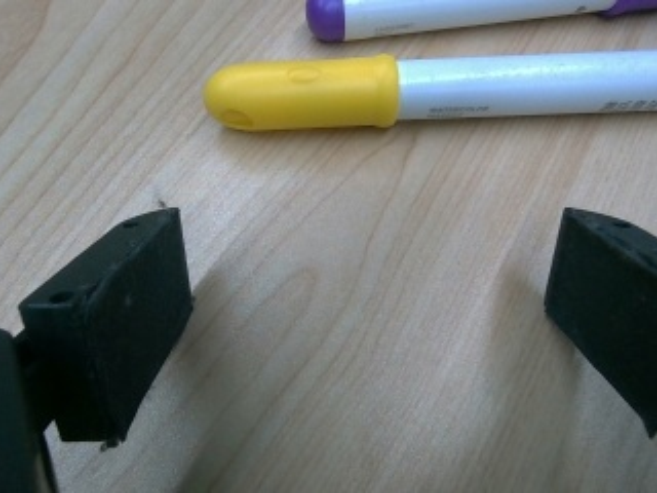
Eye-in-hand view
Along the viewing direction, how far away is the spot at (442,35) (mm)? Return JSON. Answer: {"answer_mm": 133}
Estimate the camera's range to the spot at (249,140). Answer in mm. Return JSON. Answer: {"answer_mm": 117}
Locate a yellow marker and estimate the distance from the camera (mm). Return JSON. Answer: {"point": [465, 87], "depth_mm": 107}
